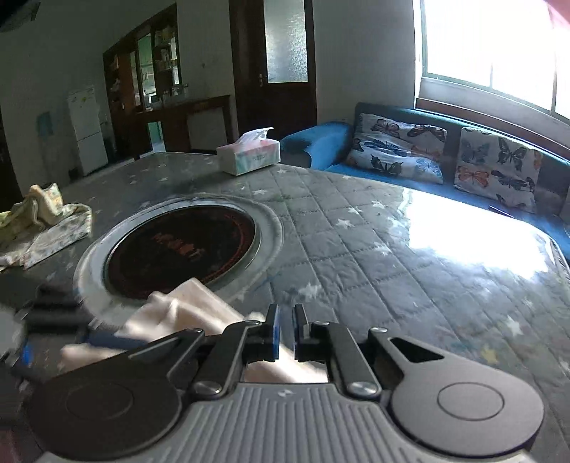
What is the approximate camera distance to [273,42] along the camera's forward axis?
6.739 ft

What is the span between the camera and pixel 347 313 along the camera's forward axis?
0.239 m

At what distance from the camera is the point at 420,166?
4.402ft

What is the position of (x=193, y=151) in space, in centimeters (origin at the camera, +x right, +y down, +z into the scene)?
(-108.3, -113.2, 286.9)

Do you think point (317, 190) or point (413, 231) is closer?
point (413, 231)

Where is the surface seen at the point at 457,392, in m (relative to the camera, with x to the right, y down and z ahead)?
(0.039, 0.033, 0.044)

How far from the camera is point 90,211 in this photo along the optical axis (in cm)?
45.4

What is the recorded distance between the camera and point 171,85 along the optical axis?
8.961 ft

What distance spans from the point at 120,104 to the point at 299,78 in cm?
320.9

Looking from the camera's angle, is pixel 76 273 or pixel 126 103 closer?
pixel 76 273

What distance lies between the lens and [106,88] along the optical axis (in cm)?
316.0

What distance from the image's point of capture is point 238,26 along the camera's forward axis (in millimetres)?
1820

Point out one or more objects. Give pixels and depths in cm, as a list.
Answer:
- round cooktop (181,245): 35.2 cm
- blue sofa (320,142): 133.6 cm
- tissue box (249,151): 52.9 cm
- white fridge (86,128): 292.9 cm
- large table (409,256): 30.2 cm

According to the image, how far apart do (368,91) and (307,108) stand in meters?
0.642

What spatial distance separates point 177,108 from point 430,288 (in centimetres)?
261.5

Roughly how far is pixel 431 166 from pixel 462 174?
0.205 meters

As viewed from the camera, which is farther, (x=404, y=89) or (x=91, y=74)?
(x=91, y=74)

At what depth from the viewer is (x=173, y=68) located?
102.56 inches
